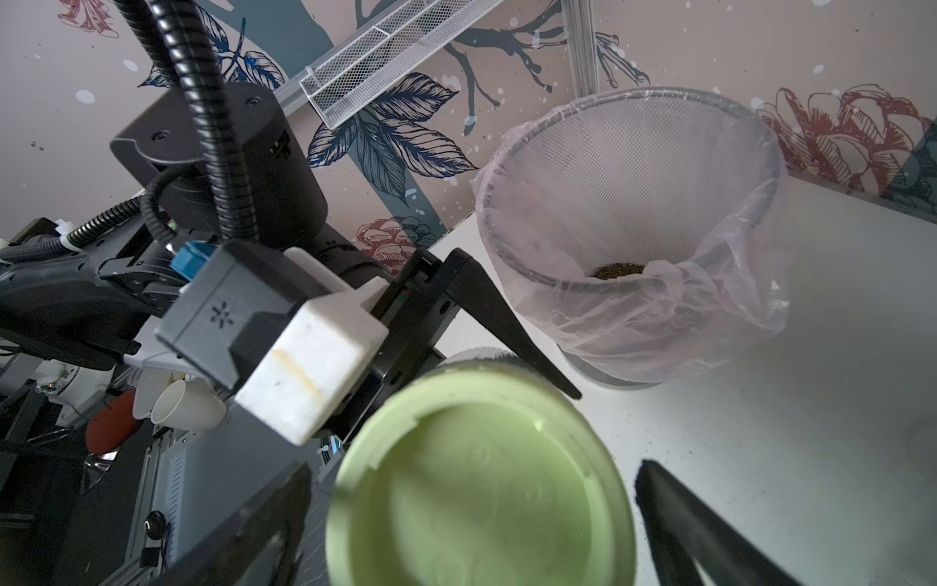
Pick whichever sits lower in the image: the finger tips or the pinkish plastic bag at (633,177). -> the finger tips
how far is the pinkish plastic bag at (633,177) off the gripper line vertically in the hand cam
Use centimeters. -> up 2.4
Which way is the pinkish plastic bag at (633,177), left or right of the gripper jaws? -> right
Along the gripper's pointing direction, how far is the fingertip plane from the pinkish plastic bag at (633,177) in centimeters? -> 35.0
